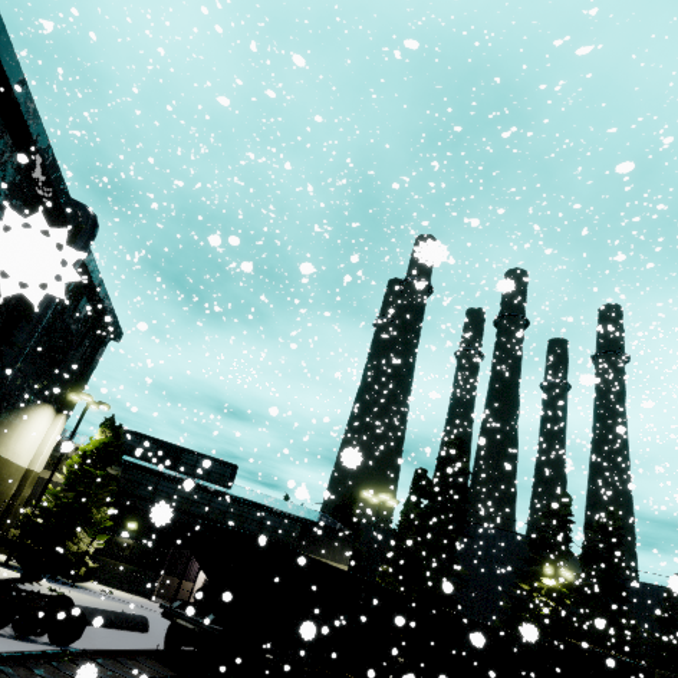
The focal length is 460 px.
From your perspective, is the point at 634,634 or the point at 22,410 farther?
the point at 634,634

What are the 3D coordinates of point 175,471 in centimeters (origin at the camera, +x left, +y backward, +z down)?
(1264, -3379, 1039)

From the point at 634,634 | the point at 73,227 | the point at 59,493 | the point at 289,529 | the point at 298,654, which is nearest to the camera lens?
the point at 298,654

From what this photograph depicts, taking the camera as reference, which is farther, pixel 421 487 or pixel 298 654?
pixel 421 487

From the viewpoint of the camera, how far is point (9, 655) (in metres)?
8.83

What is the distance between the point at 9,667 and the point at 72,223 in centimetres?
1822

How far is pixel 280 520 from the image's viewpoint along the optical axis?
31.6m

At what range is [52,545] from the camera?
23281 millimetres

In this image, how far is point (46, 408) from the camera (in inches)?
1023

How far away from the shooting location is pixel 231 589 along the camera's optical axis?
15.4m

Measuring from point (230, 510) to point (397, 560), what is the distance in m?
13.3

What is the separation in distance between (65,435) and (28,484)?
8263mm

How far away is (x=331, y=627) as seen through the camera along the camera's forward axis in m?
17.3

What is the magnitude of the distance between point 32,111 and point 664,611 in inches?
2357

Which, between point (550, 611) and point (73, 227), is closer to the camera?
point (73, 227)

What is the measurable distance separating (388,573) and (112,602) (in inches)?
784

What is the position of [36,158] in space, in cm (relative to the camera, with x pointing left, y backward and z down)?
(1182, -1758, -692)

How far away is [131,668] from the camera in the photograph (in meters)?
11.5

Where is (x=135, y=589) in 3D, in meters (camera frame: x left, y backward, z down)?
(13.05, -27.25, 16.14)

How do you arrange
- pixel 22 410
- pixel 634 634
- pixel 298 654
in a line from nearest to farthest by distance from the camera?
pixel 298 654, pixel 22 410, pixel 634 634

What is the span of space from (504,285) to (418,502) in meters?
47.1

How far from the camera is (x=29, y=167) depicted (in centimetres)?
1810

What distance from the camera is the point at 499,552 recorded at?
42.5 meters
